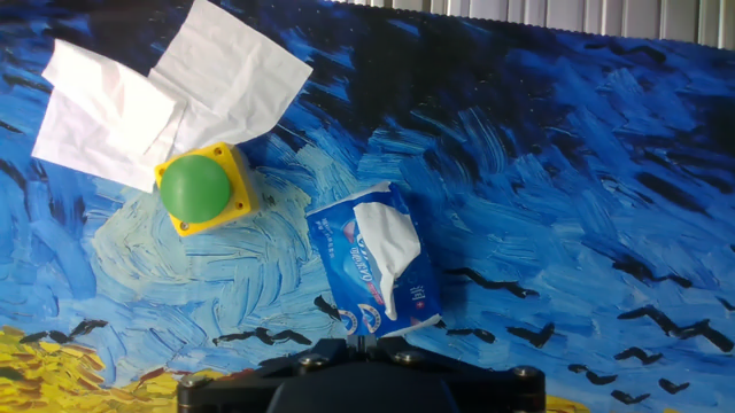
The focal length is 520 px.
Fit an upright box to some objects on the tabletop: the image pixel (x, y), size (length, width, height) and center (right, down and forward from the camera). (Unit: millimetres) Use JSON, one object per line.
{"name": "white tissue", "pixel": [389, 235], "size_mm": [105, 48, 82], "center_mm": [25, 44, 491]}
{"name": "blue tissue pack", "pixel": [348, 234], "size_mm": [139, 96, 69], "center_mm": [8, 55, 498]}

